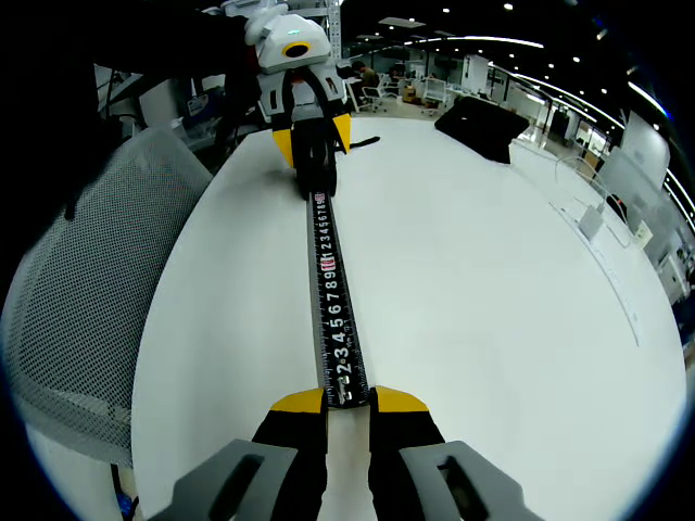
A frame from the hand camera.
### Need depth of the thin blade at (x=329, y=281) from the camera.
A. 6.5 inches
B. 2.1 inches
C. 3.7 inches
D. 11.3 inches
A

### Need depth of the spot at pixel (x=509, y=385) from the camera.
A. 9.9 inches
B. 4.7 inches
B

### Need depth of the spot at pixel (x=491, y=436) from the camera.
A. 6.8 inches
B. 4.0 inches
B

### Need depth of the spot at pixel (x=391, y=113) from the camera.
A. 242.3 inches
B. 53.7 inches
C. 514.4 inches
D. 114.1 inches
D

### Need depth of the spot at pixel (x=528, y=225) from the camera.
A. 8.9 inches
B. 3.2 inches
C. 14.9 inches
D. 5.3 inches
A

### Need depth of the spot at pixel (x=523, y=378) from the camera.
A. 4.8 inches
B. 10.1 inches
A

